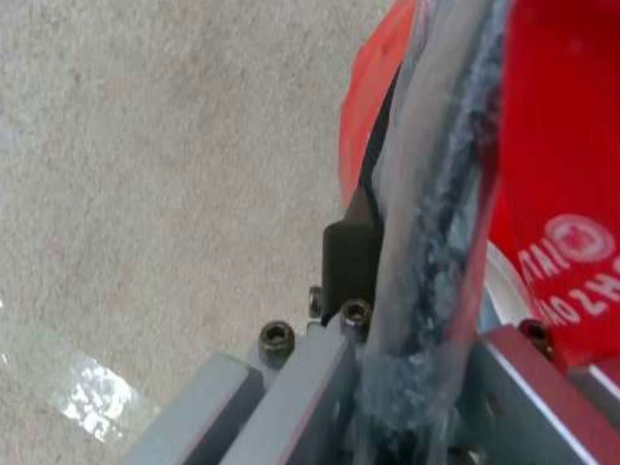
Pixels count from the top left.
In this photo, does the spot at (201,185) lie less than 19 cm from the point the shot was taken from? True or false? false
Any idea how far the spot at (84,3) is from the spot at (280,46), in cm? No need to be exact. 20 cm
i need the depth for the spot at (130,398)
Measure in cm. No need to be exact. 40 cm
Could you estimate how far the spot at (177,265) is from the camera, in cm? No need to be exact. 41 cm
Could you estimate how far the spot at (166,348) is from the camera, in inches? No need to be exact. 16 in
